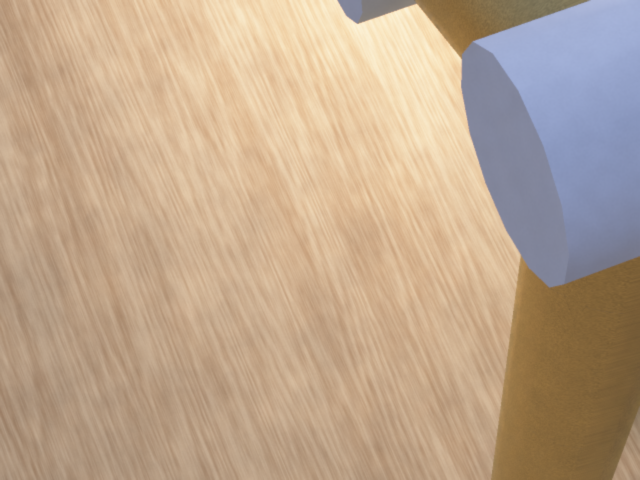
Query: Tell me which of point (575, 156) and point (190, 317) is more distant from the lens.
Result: point (190, 317)
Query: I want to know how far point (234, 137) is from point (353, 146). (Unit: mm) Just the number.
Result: 100
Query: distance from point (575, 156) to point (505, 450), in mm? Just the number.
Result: 308
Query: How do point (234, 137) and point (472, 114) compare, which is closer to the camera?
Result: point (472, 114)
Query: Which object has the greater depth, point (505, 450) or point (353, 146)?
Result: point (353, 146)
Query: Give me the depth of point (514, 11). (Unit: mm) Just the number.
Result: 444
